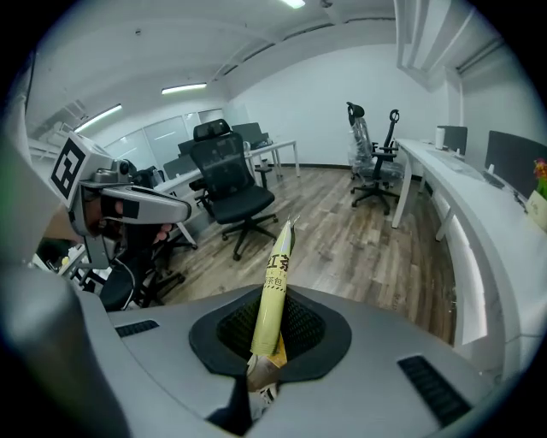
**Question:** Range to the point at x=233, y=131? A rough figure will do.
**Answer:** 166 centimetres

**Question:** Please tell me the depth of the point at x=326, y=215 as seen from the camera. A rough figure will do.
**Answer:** 139 centimetres

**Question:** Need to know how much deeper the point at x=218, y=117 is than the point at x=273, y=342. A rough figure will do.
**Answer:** 333 centimetres

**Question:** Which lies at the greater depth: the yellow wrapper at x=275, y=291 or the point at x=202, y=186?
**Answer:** the point at x=202, y=186

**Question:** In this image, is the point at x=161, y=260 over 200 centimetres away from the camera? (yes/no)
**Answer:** no

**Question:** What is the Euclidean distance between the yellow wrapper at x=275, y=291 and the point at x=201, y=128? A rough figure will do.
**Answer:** 144 centimetres

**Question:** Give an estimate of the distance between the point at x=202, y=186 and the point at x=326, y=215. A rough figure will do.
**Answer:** 209 centimetres

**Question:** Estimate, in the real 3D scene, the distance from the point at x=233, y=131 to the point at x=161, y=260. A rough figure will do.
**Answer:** 200 centimetres

